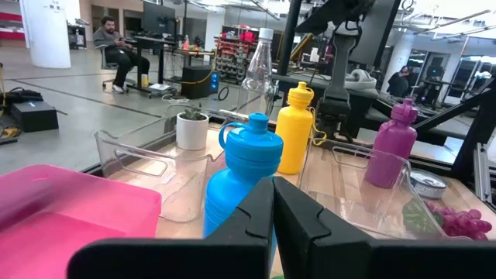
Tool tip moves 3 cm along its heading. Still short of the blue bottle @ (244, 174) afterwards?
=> Yep.
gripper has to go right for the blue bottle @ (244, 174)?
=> Nope.
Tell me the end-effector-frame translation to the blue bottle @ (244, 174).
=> Left by 1.5 cm, then down by 3.4 cm, then forward by 7.5 cm.
